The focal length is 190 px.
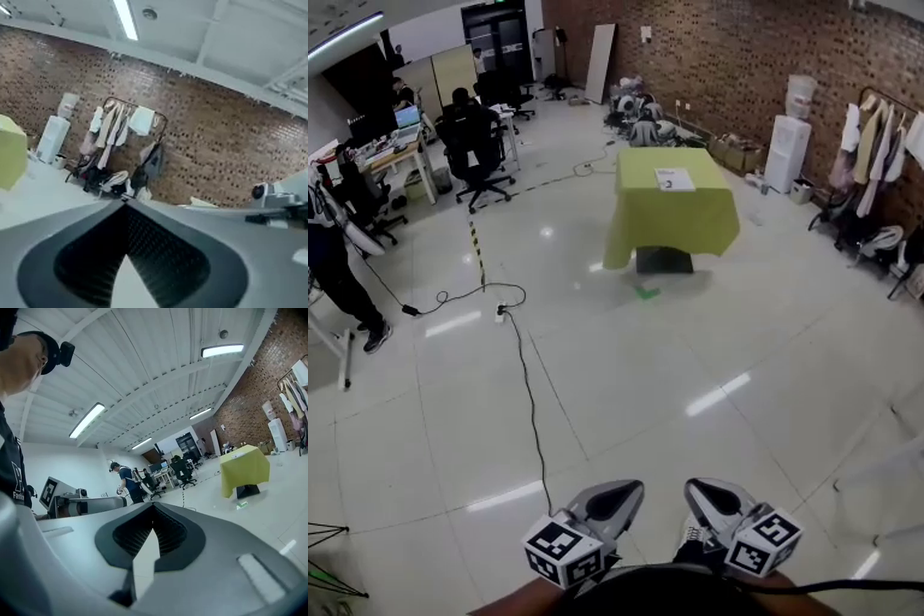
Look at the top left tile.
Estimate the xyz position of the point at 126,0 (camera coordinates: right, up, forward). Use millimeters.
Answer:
(-258, 1710, 1666)

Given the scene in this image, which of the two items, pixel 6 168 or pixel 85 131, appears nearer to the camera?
pixel 6 168

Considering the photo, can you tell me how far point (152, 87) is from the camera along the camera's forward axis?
10.618 feet

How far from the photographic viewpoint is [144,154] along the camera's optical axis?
3.011m

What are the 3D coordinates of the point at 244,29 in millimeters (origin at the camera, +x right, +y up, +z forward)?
(1287, 1581, 2121)

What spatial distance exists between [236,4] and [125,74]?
2191 mm

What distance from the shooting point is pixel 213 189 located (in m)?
3.283

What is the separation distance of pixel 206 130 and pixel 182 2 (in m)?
2.030

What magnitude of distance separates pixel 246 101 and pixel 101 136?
2570 millimetres

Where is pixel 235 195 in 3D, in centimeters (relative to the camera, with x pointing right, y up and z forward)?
(139.4, -73.5, 327.9)

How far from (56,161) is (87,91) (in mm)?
1445

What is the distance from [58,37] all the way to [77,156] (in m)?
2.681

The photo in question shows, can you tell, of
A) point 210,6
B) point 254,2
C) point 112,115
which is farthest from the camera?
point 112,115

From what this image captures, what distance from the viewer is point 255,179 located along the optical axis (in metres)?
3.253

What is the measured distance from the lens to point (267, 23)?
1.841m

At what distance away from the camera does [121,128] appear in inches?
109.45

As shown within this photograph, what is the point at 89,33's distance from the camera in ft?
10.546

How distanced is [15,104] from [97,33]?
2396 millimetres

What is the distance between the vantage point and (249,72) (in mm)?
3168

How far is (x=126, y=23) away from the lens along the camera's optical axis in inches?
84.94

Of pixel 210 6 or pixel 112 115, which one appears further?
pixel 112 115

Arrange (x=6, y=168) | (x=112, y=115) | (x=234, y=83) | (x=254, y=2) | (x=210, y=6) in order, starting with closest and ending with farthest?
(x=6, y=168)
(x=254, y=2)
(x=210, y=6)
(x=112, y=115)
(x=234, y=83)

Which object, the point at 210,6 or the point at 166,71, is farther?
the point at 166,71
